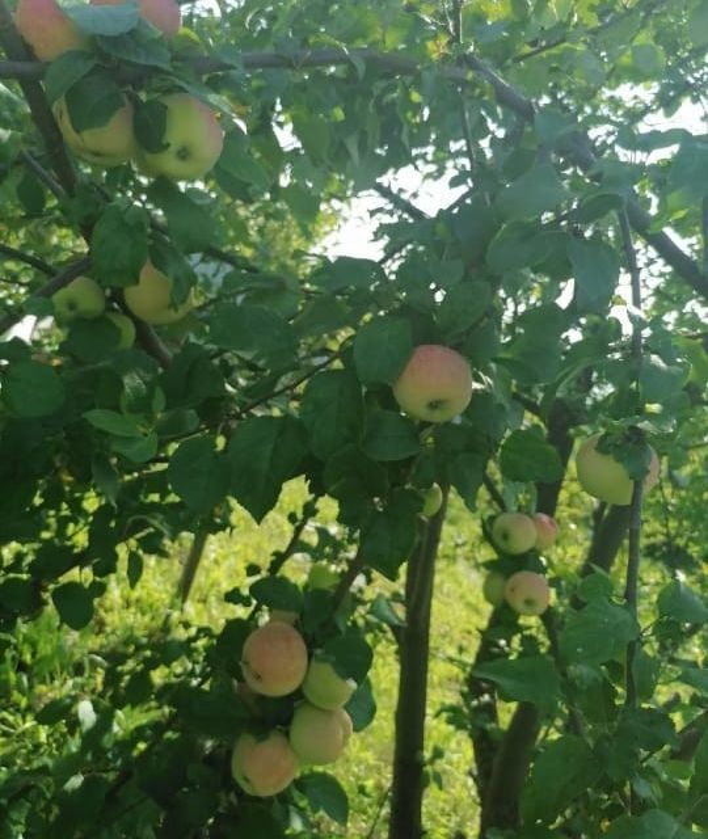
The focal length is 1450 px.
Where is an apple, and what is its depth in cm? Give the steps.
Location: (185, 140)
Edge pixels: (169, 177), (201, 101)
Span in pixels = sqrt((201 - 169)^2 + (177 - 101)^2) = 82 px
True span ≈ 6.4 cm
Depth = focal length * true span / span in pixels = 1450 * 6.4 / 82 = 113.2 cm
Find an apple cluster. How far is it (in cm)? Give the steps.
Location: (310, 713)
Edge pixels: (281, 791), (289, 616)
Span in pixels = sqrt((289 - 281)^2 + (791 - 616)^2) = 175 px
True span ≈ 16.1 cm
Depth = focal length * true span / span in pixels = 1450 * 16.1 / 175 = 133.4 cm
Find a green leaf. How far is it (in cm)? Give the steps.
Location: (264, 460)
Edge pixels: (247, 509), (281, 417)
Span in pixels = sqrt((281 - 247)^2 + (509 - 417)^2) = 98 px
True span ≈ 7.5 cm
Depth = focal length * true span / span in pixels = 1450 * 7.5 / 98 = 111.0 cm
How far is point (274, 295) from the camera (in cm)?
129.4
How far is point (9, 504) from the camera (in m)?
1.294
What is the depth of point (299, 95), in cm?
138.4
